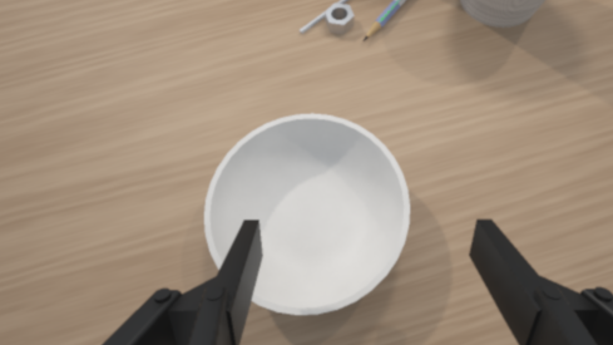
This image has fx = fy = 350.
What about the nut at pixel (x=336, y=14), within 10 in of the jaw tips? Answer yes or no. Yes
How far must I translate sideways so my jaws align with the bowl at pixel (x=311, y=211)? 2.6 cm to the left.
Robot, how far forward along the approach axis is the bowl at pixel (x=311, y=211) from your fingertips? Estimated 5.8 cm.
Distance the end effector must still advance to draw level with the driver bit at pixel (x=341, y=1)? Around 18.2 cm forward.
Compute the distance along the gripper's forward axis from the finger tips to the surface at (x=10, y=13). About 19.7 cm, forward only.
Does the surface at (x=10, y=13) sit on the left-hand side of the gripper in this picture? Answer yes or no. Yes
